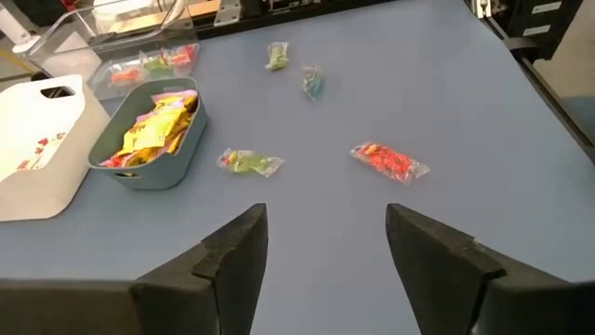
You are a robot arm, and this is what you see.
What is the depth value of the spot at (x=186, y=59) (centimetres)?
51.9 centimetres
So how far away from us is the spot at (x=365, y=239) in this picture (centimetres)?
28.4 centimetres
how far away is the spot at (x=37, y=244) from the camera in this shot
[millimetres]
360 millimetres
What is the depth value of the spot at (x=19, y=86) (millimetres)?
444 millimetres
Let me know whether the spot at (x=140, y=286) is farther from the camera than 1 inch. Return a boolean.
True
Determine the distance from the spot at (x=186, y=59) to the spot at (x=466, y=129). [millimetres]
449 millimetres
